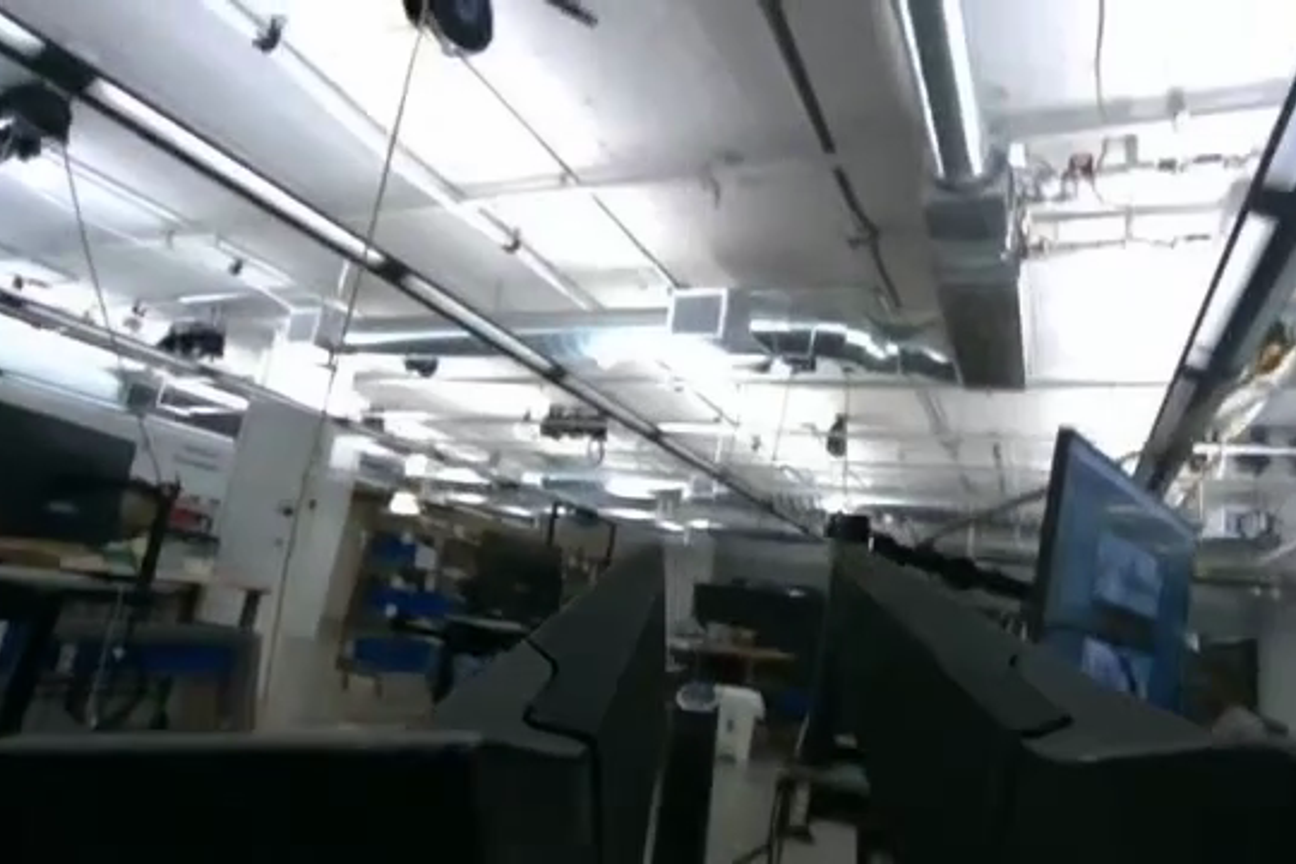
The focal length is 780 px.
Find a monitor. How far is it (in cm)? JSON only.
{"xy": [46, 481], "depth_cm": 271.7}
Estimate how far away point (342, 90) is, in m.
3.343
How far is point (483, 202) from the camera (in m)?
4.000
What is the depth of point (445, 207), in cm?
404.6
